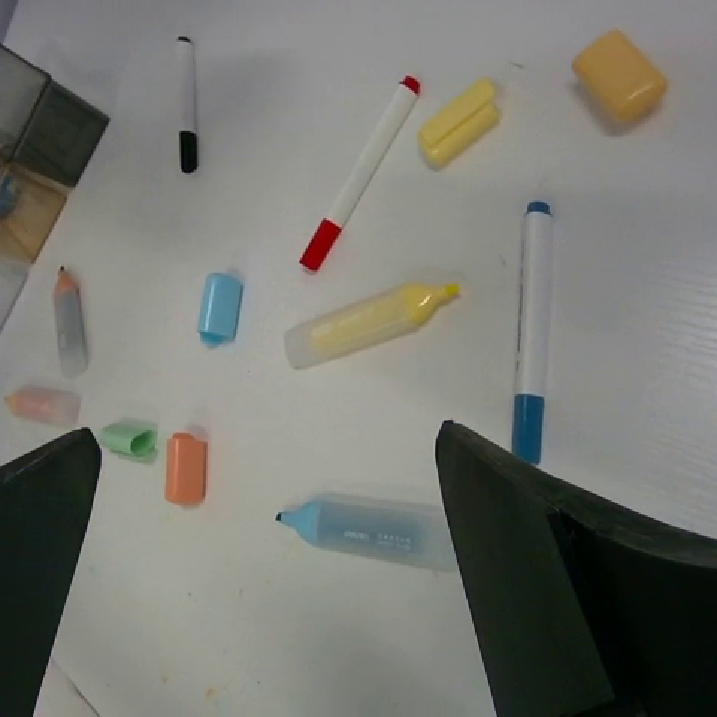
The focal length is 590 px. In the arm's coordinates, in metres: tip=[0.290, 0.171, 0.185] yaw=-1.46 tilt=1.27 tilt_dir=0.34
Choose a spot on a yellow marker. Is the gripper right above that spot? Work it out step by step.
Yellow marker: pixel (471, 115)
Spot straight below the gripper: (482, 493)
Offset right in the image ~ 0.025 m
Offset up in the image ~ 0.183 m
Image right, in the arm's axes = (cos(yaw), sin(yaw)) = (cos(-1.46), sin(-1.46)) = (0.111, -0.994)
Image up, in the arm's axes = (-sin(yaw), cos(yaw)) = (0.994, 0.111)
Move = offset right * image right + offset up * image up = 0.025 * (0.111, -0.994) + 0.183 * (0.994, 0.111) = (0.185, -0.005) m
Target = tip + move = (0.290, 0.171) + (0.185, -0.005) = (0.475, 0.166) m
Distance to move = sqrt(0.185**2 + (-0.005)**2) = 0.185 m
Lined up (within 0.02 m)? 0.185 >= 0.02, so no
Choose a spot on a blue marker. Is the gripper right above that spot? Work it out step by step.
Blue marker: pixel (538, 223)
Spot straight below the gripper: (482, 493)
Offset right in the image ~ 0.045 m
Offset up in the image ~ 0.119 m
Image right, in the arm's axes = (cos(yaw), sin(yaw)) = (cos(-1.46), sin(-1.46)) = (0.111, -0.994)
Image up, in the arm's axes = (-sin(yaw), cos(yaw)) = (0.994, 0.111)
Move = offset right * image right + offset up * image up = 0.045 * (0.111, -0.994) + 0.119 * (0.994, 0.111) = (0.123, -0.032) m
Target = tip + move = (0.290, 0.171) + (0.123, -0.032) = (0.413, 0.139) m
Distance to move = sqrt(0.123**2 + (-0.032)**2) = 0.127 m
Lined up (within 0.02 m)? 0.127 >= 0.02, so no
